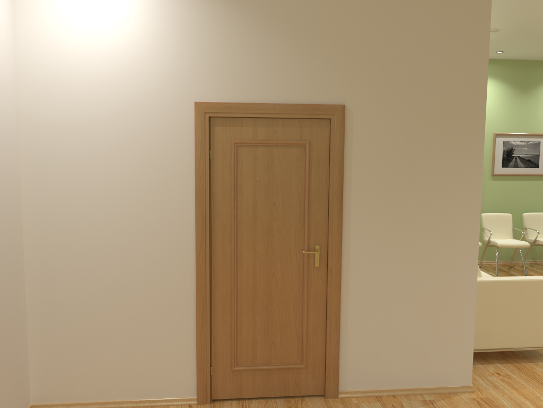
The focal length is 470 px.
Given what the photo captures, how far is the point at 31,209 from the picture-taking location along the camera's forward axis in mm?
3119

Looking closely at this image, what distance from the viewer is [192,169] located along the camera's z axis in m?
3.20

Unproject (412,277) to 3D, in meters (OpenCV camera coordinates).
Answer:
(1.03, 0.54, 3.44)

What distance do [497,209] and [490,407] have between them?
16.9ft

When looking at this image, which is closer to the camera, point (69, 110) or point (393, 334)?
point (69, 110)

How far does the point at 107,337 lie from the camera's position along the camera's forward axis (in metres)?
3.26

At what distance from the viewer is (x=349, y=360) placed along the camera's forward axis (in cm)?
345

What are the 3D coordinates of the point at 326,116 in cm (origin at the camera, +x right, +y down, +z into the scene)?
(38, -60, 324)

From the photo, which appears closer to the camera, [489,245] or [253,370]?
[253,370]

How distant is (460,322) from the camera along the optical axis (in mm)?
3511

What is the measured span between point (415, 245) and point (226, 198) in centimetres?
141

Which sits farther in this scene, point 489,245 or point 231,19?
point 489,245

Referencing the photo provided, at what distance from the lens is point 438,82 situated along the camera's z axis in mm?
3313

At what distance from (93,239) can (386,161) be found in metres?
2.10

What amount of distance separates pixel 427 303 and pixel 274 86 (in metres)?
1.92

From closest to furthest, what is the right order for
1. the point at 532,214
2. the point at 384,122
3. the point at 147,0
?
the point at 147,0 → the point at 384,122 → the point at 532,214

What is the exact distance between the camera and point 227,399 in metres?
3.43

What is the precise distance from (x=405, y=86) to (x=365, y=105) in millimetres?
312

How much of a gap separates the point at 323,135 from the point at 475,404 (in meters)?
2.21

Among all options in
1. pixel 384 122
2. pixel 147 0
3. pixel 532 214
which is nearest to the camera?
pixel 147 0

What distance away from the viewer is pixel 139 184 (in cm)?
317

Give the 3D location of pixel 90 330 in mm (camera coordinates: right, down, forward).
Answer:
(-1247, 867, 3238)

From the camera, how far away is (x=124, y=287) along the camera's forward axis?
3232mm
